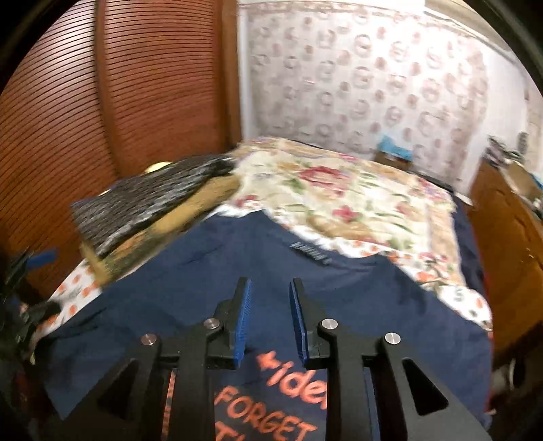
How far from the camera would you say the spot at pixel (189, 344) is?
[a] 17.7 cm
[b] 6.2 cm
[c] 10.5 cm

b

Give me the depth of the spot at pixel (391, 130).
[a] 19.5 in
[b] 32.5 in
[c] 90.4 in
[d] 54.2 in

d

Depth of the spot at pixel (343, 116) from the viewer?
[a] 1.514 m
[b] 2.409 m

a

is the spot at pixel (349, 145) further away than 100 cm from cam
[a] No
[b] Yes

b

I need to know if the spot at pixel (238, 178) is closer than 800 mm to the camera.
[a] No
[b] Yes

b

